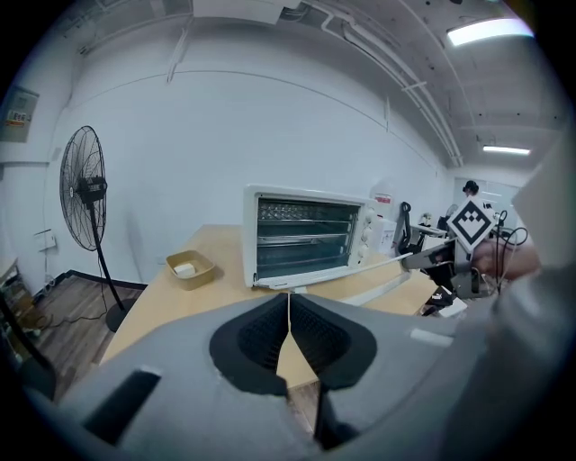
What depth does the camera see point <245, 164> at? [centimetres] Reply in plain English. The camera is 101.6cm from point <245, 164>.
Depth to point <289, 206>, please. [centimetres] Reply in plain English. 34.7cm from the camera.
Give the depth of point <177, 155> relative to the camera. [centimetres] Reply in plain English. Around 82.1cm.
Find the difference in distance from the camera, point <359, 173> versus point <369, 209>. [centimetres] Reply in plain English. Something like 101.4cm.
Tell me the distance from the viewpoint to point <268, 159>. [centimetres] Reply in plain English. That's 106.9cm.
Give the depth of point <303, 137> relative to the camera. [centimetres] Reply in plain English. The depth is 111.7cm.
